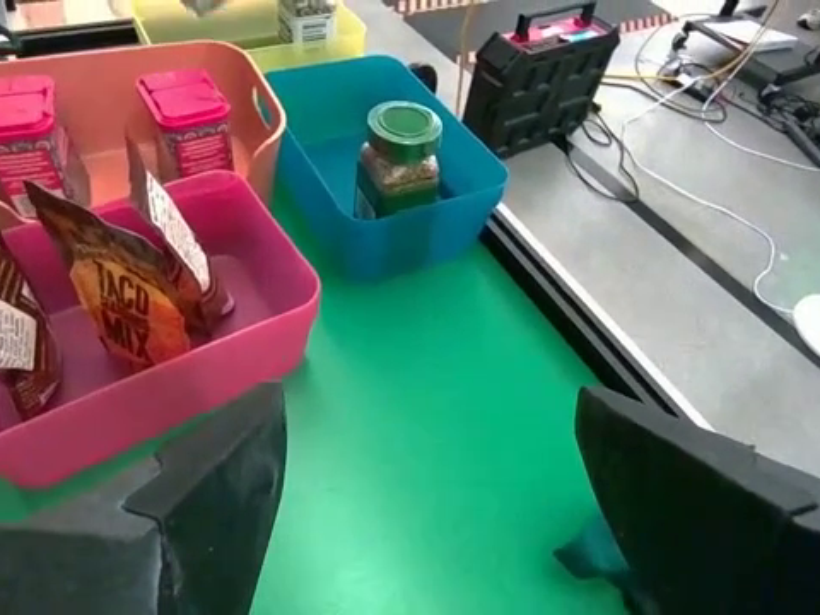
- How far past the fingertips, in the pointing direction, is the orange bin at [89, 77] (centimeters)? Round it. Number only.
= 35
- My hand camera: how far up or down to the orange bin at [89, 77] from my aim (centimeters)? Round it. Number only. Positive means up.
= 7
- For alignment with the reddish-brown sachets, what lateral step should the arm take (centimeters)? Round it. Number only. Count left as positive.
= 15
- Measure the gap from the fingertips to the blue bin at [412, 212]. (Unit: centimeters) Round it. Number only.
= 25
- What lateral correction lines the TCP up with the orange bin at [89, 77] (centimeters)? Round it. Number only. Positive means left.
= 23
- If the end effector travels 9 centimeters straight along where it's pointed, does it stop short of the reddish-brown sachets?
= yep
